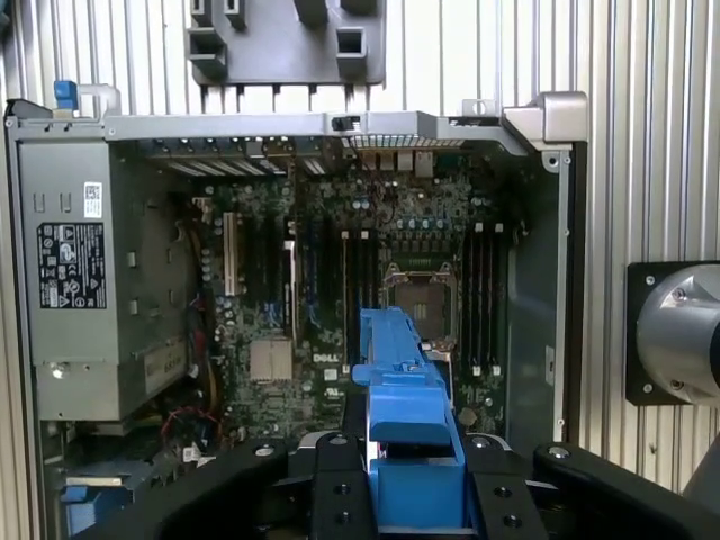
Where along the depth axis is the surface at (510, 158), counting from the camera? Round it.
35 centimeters

Where along the depth axis is the surface at (615, 486), counting from the camera? Round it.
10 centimeters

Where along the depth axis is the surface at (624, 352), counting from the camera? Round it.
50 centimeters

Where along the depth axis is the surface at (406, 81), counting from the camera? Round it.
47 centimeters

Where along the depth axis is the surface at (313, 222), counting from the camera? Round it.
47 centimeters

Where along the depth axis is the surface at (224, 279), counting from the camera? Round it.
47 centimeters

depth of the surface at (519, 487)
Round it.
9 centimeters

